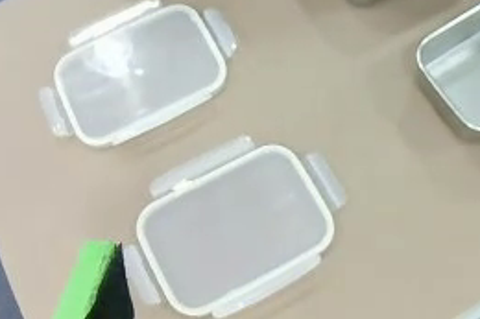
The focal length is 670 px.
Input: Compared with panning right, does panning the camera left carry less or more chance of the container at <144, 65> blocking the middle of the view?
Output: More.
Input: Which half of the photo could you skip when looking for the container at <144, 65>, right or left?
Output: Right.
